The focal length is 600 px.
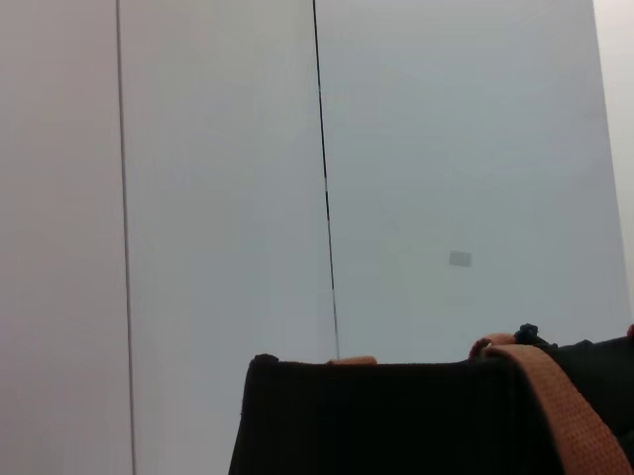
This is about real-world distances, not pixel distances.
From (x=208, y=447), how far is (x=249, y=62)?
1.725 feet

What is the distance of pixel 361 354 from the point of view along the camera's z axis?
38.53 inches

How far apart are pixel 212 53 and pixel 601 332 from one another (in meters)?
0.639

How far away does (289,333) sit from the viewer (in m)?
0.897

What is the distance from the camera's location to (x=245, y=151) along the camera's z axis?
33.37 inches

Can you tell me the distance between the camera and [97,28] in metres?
0.642

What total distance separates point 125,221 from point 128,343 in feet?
0.432

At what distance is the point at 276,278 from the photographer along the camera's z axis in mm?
880

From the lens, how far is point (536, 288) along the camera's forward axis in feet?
2.800

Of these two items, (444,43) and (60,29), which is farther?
(444,43)

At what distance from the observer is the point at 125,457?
0.630 meters

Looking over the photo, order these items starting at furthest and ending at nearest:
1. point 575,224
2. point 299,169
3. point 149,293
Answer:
1. point 299,169
2. point 575,224
3. point 149,293

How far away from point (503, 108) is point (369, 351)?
42.3cm

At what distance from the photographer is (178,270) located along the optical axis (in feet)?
2.344

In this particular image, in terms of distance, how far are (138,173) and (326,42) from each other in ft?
1.535

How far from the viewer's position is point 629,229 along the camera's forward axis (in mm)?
1973

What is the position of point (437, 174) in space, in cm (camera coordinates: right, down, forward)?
(19.2, -9.9, 91.5)

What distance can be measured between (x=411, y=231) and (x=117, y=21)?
50.9cm

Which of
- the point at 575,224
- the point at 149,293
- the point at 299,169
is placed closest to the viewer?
the point at 149,293

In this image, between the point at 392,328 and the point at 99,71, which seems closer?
the point at 99,71

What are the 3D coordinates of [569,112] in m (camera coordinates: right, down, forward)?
(0.351, -0.174, 0.828)

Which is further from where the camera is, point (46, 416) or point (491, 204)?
point (491, 204)

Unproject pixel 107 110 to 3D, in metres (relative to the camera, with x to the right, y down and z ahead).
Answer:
(-0.216, -0.138, 0.646)
